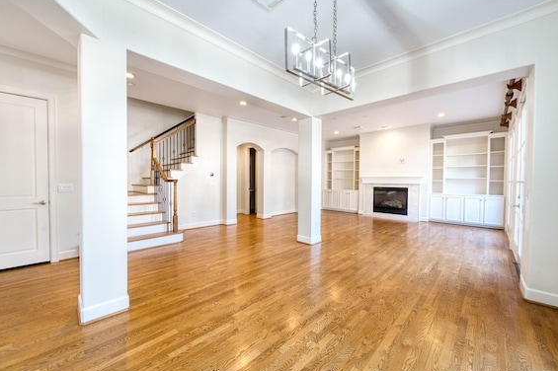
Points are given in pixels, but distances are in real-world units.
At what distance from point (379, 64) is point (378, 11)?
115 centimetres

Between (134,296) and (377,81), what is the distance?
434 centimetres

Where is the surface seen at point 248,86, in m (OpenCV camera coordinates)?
(-0.46, -1.44, 3.38)

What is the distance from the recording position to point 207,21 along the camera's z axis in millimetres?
2638

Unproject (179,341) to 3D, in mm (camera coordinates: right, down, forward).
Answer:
(-794, 1229, 1828)

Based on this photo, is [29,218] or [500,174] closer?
[29,218]

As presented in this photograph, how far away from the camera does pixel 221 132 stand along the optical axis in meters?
6.67

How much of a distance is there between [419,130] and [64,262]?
30.0 ft

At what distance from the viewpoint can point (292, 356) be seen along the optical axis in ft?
5.67

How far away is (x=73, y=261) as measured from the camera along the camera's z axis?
3.47 metres

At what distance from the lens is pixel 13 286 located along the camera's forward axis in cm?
262

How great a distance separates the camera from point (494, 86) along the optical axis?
4.46m

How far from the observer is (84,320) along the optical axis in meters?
1.98

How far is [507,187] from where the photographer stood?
6292 millimetres

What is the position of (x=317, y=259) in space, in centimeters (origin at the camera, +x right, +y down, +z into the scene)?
(60, 118, 387)

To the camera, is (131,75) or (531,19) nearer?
(531,19)

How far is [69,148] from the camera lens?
351 centimetres

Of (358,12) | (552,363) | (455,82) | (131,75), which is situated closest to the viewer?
(552,363)

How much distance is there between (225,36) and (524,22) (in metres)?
3.31

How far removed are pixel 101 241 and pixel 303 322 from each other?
1986 millimetres

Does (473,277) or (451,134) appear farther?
(451,134)

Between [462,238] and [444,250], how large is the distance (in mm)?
1379

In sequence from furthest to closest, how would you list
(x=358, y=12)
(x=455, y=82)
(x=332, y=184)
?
(x=332, y=184)
(x=455, y=82)
(x=358, y=12)
